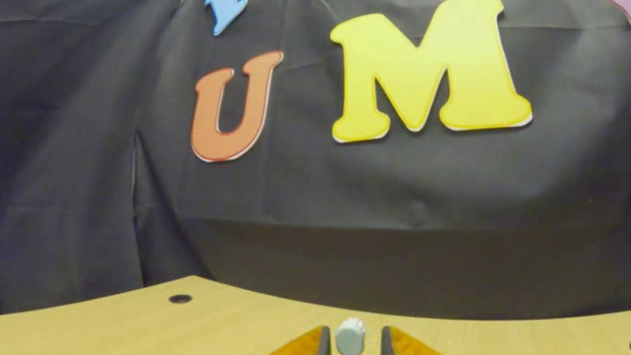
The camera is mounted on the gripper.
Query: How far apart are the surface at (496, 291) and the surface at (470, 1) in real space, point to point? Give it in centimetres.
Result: 59.8 cm
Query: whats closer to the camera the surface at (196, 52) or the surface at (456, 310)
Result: the surface at (456, 310)
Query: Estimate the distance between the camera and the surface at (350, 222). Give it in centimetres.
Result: 52.5 cm
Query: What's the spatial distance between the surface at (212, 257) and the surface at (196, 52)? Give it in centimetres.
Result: 75.8 cm
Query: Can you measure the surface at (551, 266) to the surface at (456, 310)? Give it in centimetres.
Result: 17.6 cm
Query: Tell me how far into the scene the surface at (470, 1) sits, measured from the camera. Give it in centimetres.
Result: 43.9 cm
